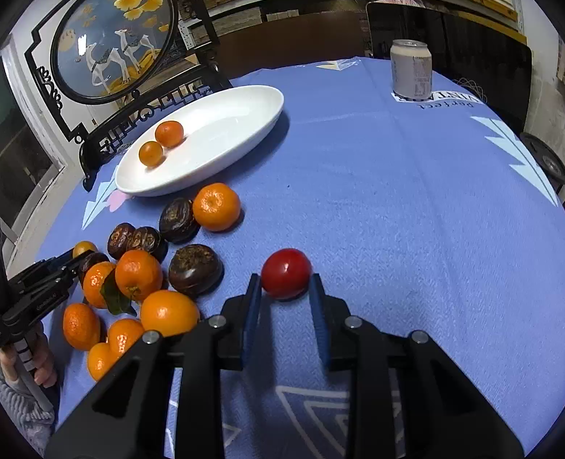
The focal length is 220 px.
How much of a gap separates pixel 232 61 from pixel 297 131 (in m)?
1.004

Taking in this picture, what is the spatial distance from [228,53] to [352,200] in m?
1.139

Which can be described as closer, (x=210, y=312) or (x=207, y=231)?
(x=210, y=312)

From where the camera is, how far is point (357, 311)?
116mm

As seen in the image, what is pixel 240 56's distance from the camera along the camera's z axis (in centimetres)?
84.8

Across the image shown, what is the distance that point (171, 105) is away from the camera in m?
0.379

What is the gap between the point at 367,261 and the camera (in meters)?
0.133

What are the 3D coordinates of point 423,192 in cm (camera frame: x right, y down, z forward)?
(11.2, -2.9, 15.1)

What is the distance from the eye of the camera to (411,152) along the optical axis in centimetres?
18.0

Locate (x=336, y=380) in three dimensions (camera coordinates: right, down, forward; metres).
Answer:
(0.028, 0.080, 0.096)

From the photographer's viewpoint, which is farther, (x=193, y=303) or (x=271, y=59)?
(x=271, y=59)

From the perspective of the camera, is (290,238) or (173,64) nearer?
(290,238)

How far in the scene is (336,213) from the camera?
16.1cm

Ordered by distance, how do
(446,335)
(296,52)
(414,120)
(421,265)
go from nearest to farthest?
(446,335) → (421,265) → (414,120) → (296,52)

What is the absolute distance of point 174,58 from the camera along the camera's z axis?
33.83 inches

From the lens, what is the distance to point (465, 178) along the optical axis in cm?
14.5

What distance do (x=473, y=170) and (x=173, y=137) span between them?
0.369m

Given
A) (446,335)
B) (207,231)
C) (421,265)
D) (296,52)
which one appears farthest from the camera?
(296,52)

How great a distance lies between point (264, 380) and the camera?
10.5 centimetres

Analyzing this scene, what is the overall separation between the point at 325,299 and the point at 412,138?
19.8 centimetres

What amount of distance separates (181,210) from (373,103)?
0.277m

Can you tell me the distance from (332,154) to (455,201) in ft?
0.402

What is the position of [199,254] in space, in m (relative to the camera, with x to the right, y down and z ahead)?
(-0.057, 0.017, 0.144)
